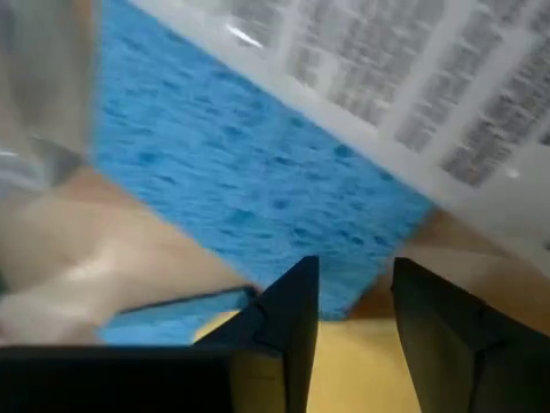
Prompt: In the eye-in-hand camera, how far vertically is the blue sponge located at (242,172) from the gripper's approach line, in inches? Count up as positive.
Response: 1.1

Prompt: What move in the plane perpendicular to the gripper's axis makes the tool tip face the small white labelled bottle located at (505,115) head-on, in inches? Count right and up as positive.
Response: (0.7, 1.9)

Prompt: Would you need to slide right to line up with the blue sponge located at (242,172)?
Response: no

